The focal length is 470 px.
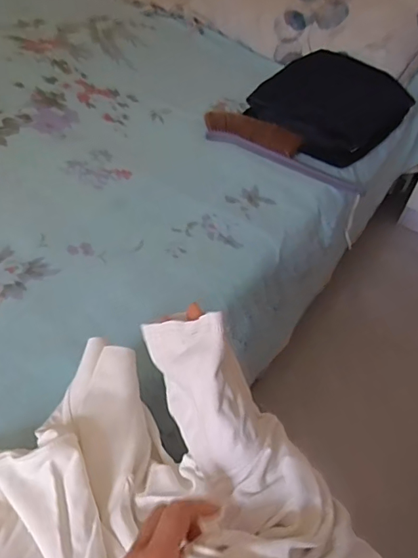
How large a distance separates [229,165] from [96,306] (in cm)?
40.6

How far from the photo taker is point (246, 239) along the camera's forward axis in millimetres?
777

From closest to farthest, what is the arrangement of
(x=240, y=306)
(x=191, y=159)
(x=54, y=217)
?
1. (x=240, y=306)
2. (x=54, y=217)
3. (x=191, y=159)

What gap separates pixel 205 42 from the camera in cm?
127.5

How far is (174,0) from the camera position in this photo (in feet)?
4.358

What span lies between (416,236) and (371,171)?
24.18 inches

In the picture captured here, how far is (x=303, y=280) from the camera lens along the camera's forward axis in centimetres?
82.4

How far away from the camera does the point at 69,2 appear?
136.4 centimetres

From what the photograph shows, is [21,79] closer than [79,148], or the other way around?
[79,148]

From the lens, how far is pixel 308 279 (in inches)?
32.83

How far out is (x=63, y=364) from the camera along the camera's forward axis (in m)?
0.599

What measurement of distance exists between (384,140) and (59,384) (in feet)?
2.790

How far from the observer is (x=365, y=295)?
1.472 m

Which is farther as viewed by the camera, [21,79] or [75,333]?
[21,79]

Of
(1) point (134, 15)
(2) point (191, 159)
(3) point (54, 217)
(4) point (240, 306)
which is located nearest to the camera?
(4) point (240, 306)

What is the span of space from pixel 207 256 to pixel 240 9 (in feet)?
2.825

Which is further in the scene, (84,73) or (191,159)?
(84,73)

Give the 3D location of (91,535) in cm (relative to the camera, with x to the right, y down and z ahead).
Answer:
(-10.6, 23.2, 42.4)

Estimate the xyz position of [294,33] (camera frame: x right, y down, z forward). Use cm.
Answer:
(21.9, -63.0, 119.1)

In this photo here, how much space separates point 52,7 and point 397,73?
0.971 m

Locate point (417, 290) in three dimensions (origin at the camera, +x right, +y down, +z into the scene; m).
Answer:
(0.673, 0.037, 1.502)

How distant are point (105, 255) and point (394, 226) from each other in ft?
3.665

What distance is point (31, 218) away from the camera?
0.773 m
